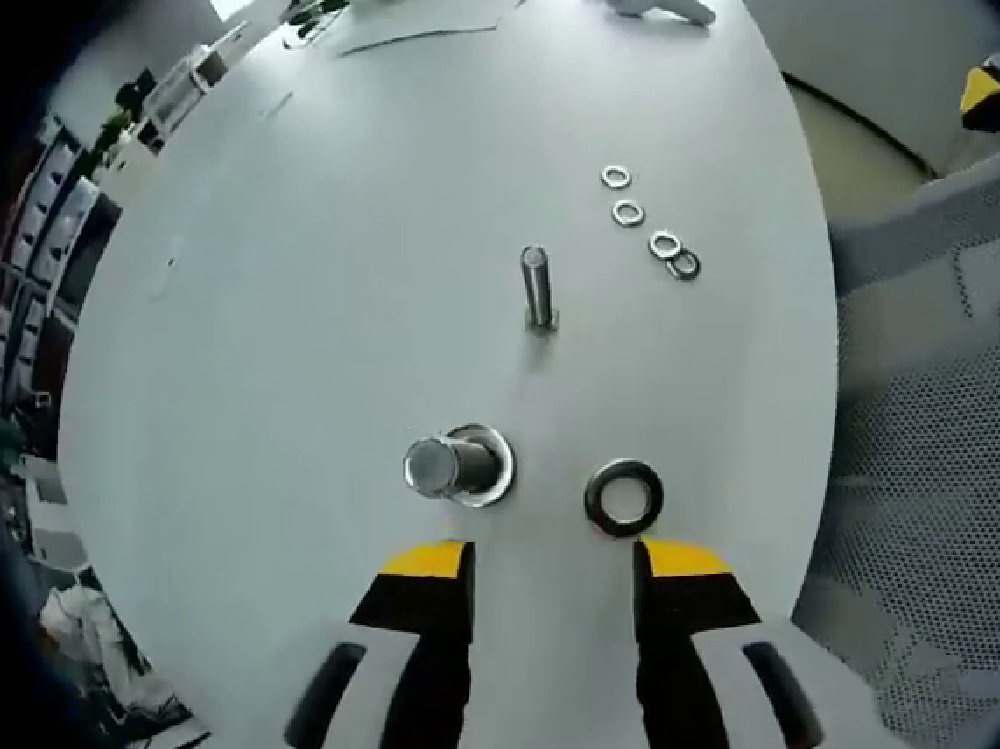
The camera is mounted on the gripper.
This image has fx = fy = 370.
[request] Tell me the width of the dark metal washer at (624, 469) in the real world. Report lengths in millimetres.
[reply] 35 millimeters.
